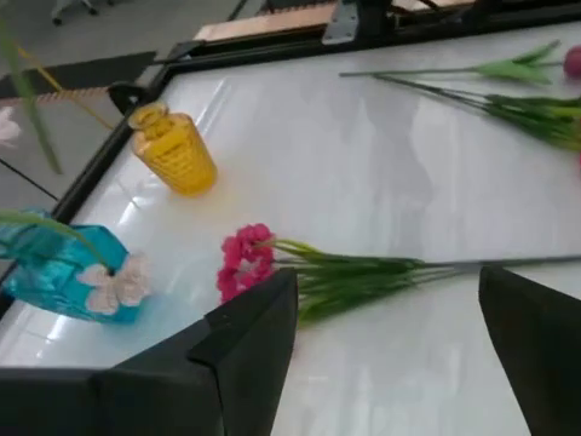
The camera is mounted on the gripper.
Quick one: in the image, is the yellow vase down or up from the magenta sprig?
up
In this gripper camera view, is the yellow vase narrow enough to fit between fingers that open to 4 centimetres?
nope
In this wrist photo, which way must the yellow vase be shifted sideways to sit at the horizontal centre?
right
